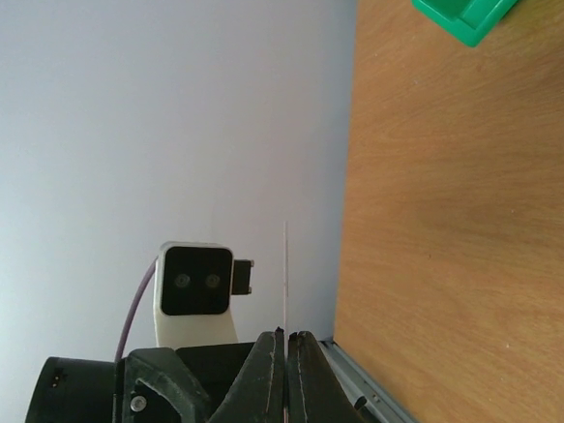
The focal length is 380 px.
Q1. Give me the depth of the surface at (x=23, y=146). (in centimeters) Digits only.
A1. 59.8

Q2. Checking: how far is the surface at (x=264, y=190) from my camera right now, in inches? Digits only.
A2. 27.6

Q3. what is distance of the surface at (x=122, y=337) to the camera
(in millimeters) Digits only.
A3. 627

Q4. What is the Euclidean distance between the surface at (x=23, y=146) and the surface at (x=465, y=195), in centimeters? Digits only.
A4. 63.7

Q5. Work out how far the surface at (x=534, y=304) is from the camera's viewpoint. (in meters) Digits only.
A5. 0.287

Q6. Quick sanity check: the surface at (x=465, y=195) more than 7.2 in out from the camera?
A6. Yes

